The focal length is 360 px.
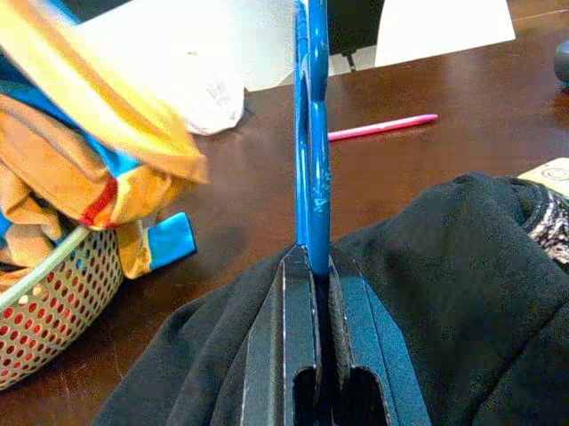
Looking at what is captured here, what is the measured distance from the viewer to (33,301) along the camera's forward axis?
0.294 metres

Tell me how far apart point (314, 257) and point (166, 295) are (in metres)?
0.318

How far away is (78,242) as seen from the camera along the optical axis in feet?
1.032

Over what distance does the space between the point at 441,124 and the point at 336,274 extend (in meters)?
0.404

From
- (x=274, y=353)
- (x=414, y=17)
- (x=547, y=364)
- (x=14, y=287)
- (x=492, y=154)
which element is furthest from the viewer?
(x=414, y=17)

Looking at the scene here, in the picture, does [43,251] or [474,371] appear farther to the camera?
[43,251]

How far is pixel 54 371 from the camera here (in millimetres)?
339

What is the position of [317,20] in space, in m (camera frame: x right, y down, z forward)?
(0.007, -0.041, 0.078)

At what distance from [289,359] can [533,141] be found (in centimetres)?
38.6

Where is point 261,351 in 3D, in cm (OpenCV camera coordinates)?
(-0.4, 2.8, 7.0)

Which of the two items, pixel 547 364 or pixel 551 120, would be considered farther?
pixel 551 120

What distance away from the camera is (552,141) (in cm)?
34.0

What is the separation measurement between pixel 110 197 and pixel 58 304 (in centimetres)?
10.6

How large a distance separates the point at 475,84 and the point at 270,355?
519 mm

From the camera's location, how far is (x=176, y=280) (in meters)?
0.380

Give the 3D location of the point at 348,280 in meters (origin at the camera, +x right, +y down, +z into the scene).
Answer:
(0.015, 0.017, 0.083)

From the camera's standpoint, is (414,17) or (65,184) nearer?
(65,184)

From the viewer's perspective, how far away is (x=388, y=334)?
0.237 ft

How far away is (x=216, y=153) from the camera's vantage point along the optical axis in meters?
0.611

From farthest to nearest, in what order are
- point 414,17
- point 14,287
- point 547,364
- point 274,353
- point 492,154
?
point 414,17
point 492,154
point 14,287
point 547,364
point 274,353

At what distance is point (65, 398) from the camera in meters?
0.310

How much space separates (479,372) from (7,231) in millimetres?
342

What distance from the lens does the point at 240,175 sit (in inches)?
20.15
